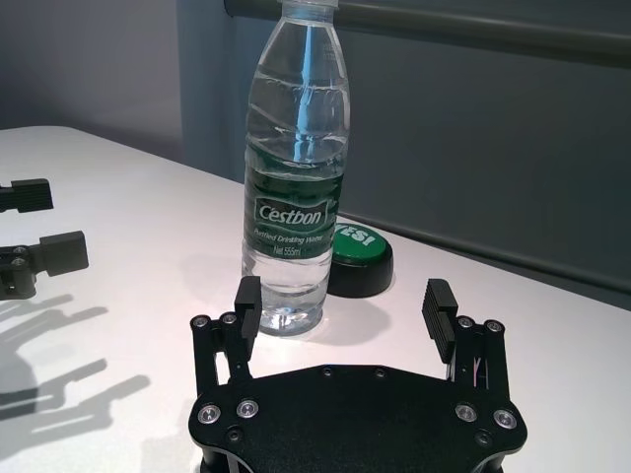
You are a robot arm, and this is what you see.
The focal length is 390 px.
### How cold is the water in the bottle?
Can't tell from the photo.

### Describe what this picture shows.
A black two-fingered gripper points toward a clear water bottle with a green label and a green-topped button on a white table, with part of another black mechanism at the left edge.

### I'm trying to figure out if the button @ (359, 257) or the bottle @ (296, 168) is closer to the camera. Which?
bottle

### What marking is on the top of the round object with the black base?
It has white lettering that appears to read "YES!" on a green surface.

